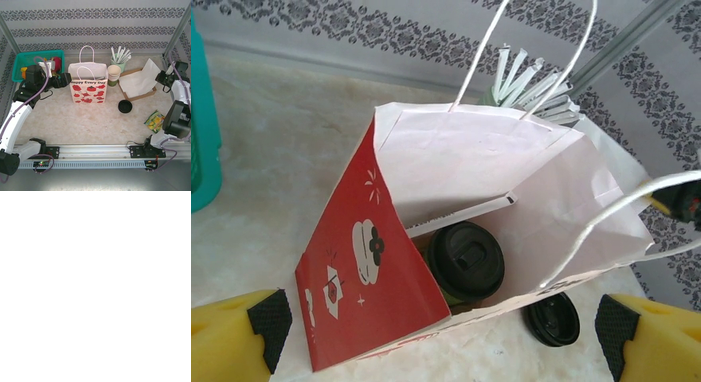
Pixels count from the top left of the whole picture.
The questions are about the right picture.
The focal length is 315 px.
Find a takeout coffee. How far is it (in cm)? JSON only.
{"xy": [464, 261], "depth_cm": 32.2}
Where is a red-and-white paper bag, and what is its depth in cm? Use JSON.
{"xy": [358, 263], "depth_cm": 20.2}
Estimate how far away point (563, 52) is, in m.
0.735
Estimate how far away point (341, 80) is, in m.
0.530
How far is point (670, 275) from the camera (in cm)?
70.3
